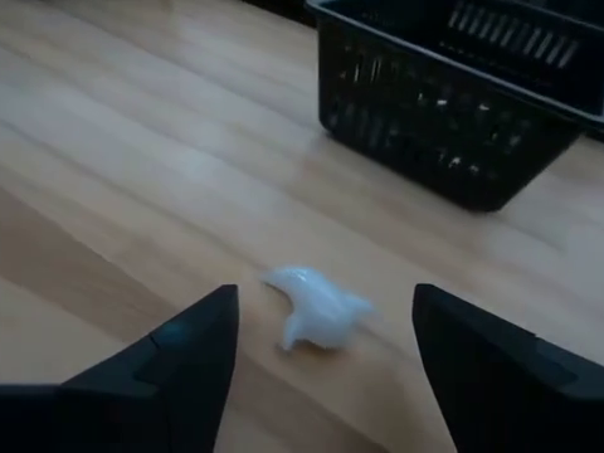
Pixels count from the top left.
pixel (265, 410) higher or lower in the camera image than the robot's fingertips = lower
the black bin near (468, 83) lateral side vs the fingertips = right
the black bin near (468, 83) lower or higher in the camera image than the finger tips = higher
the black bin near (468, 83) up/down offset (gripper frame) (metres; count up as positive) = 0.053
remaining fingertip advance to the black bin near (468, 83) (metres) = 0.046
